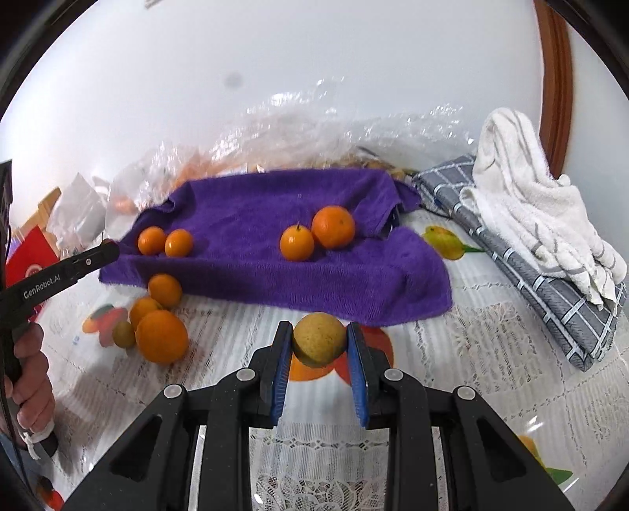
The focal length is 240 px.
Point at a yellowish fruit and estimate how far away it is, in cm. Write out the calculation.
Location: (319, 337)
Endpoints: (298, 359), (338, 320)
Apparent size = √((338 - 298)² + (359 - 320)²) = 56 px
True size ≈ 2.6 cm
Distance = focal length × true size / apparent size = 240 × 2.6 / 56 = 11.1 cm
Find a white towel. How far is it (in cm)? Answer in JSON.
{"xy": [510, 147], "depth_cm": 19.1}
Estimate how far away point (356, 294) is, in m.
0.166
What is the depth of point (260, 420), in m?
0.062
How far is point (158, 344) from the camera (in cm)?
13.4
